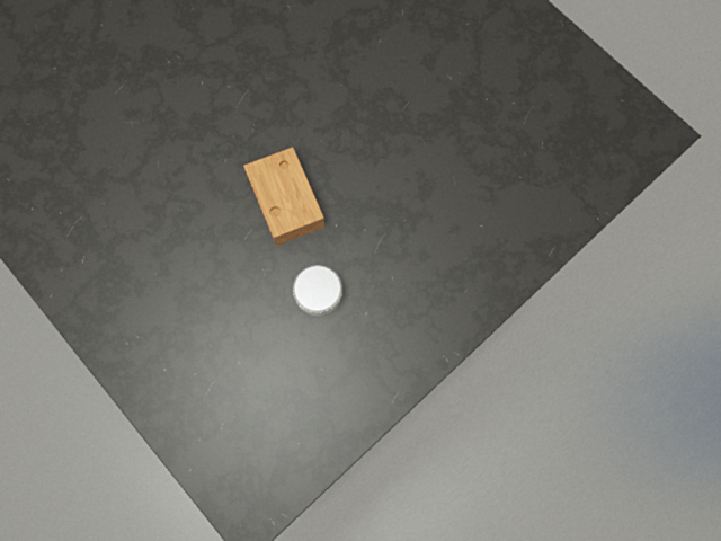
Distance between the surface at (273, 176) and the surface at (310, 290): 21.7 cm
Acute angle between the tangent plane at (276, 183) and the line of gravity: 90°
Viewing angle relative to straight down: 15°
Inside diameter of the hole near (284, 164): 1.7 cm
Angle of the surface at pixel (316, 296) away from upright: 90°
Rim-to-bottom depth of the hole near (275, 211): 0.8 cm
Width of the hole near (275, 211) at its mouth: 2.0 cm
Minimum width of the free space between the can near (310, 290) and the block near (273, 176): 6.7 cm
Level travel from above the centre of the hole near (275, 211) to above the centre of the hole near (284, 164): 9.1 cm
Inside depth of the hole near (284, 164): 0.9 cm
